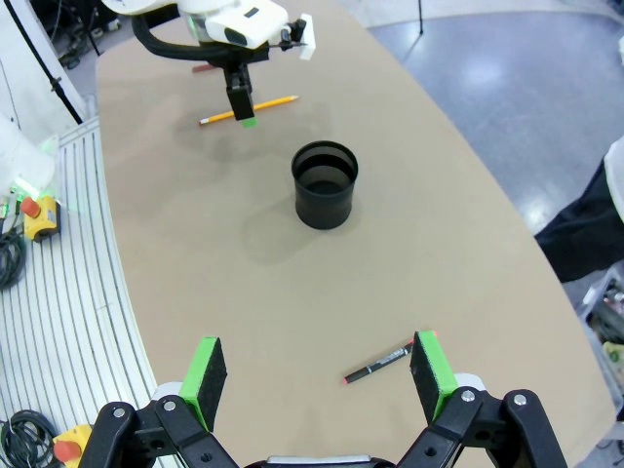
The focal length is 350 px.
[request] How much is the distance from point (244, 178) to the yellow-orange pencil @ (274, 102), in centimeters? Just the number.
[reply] 16.2
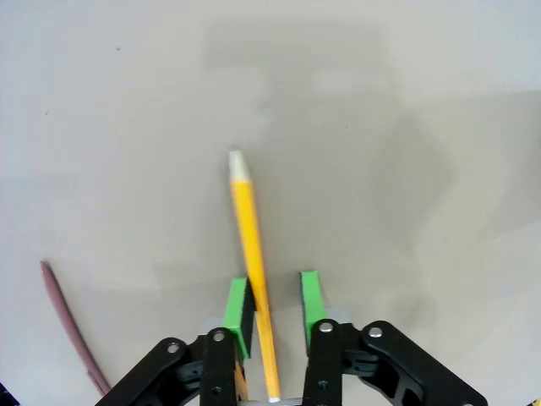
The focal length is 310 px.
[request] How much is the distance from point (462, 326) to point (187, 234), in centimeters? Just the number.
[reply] 18.7
